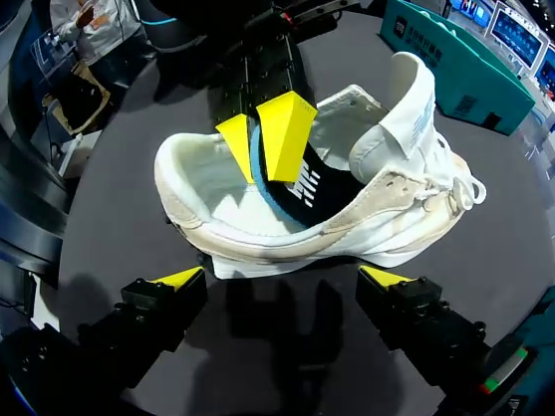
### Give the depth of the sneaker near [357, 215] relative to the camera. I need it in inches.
3.8 inches.

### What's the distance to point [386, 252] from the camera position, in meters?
0.151 meters.

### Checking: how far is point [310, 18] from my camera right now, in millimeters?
85 millimeters.

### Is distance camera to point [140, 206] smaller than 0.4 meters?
Yes.

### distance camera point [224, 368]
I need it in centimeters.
14.4 centimeters.

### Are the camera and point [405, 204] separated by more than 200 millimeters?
No.

